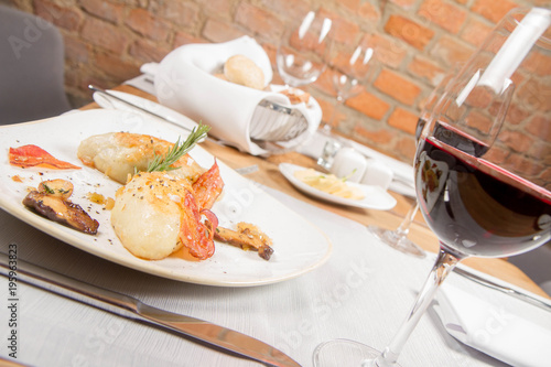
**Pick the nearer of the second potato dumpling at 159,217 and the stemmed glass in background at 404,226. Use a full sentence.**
Comparing the second potato dumpling at 159,217 and the stemmed glass in background at 404,226, the smaller distance from the camera belongs to the second potato dumpling.

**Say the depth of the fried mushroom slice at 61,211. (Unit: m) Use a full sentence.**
Looking through the camera, the fried mushroom slice at 61,211 is about 0.42 m away.

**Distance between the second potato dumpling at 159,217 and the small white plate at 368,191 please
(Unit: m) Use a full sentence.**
The 3D distance between the second potato dumpling at 159,217 and the small white plate at 368,191 comes to 0.43 m.

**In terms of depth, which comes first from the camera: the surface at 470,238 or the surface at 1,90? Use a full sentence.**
The surface at 470,238 and the surface at 1,90 differ in depth, and the closer of them is the surface at 470,238.

